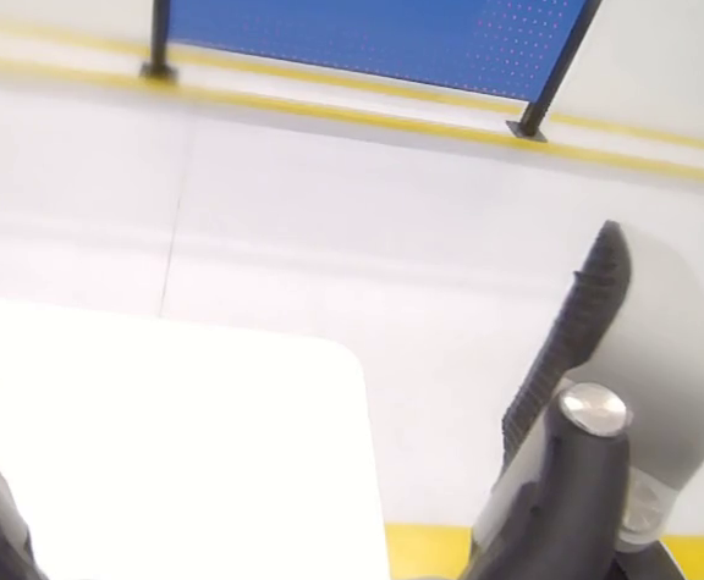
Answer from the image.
the depth at the spot at pixel <143, 217>? Use centimeters.
Answer:
roughly 146 centimetres
Checking: how far is the spot at pixel <100, 573> from my camera right now? Use centimeters.
Answer:
roughly 33 centimetres
Give me the depth of the spot at pixel <696, 522>. Use centimeters.
Answer:
roughly 124 centimetres
Estimate the camera's range to the spot at pixel <548, 247>. Use centimeters.
Answer:
roughly 179 centimetres
Kindly provide the distance between the spot at pixel <573, 238> and the spot at pixel <269, 547>. Use centimeters.
Answer:
roughly 168 centimetres
Please report the distance between the lens and the spot at pixel <269, 547>. Use centimeters.
Answer:
roughly 37 centimetres
How far from the camera would you say the spot at pixel <139, 412> is? Use centimeters.
Answer:
roughly 41 centimetres
